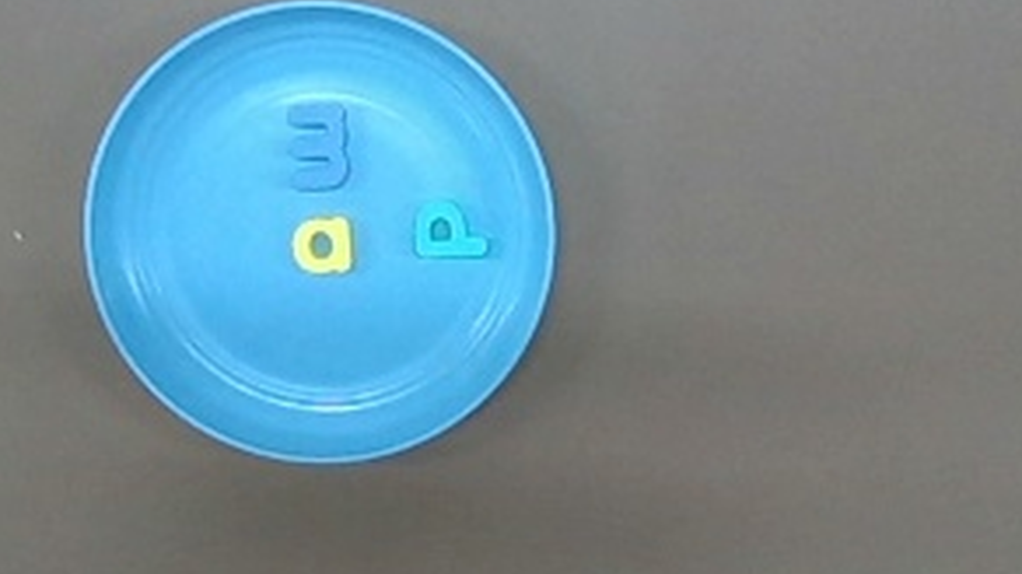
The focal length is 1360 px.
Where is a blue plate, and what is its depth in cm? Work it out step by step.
Pixel: (316, 194)
Opposite edges: (85, 231), (554, 231)
Size in the image = 554 - 85 = 469 px
Actual size ≈ 19.8 cm
Distance = focal length * actual size / size in the image = 1360 * 19.8 / 469 = 57.4 cm
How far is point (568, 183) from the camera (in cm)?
59.5
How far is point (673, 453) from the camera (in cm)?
61.2
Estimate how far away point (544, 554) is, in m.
0.617
